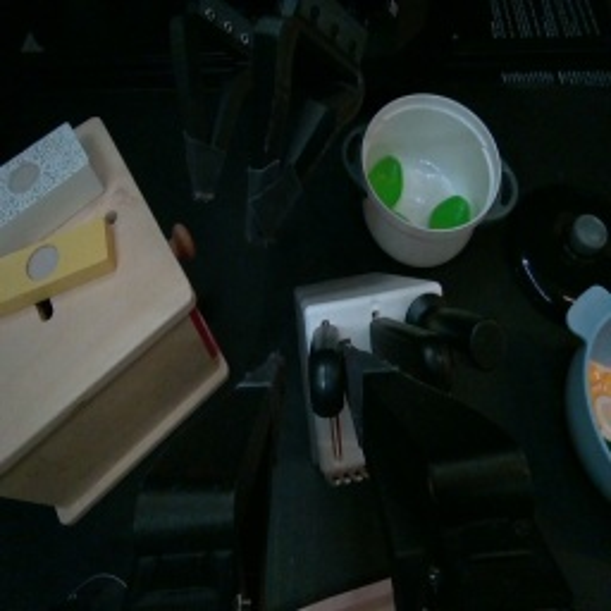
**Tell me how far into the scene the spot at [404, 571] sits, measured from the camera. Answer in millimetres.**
The camera is 99 millimetres from the spot at [404, 571].

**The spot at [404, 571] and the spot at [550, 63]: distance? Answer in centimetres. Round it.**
Straight line: 48 centimetres.

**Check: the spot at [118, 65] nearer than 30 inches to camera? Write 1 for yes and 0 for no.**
1

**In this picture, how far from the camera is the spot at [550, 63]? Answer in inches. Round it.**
Looks like 16 inches.

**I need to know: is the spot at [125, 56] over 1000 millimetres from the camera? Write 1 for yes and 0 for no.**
0

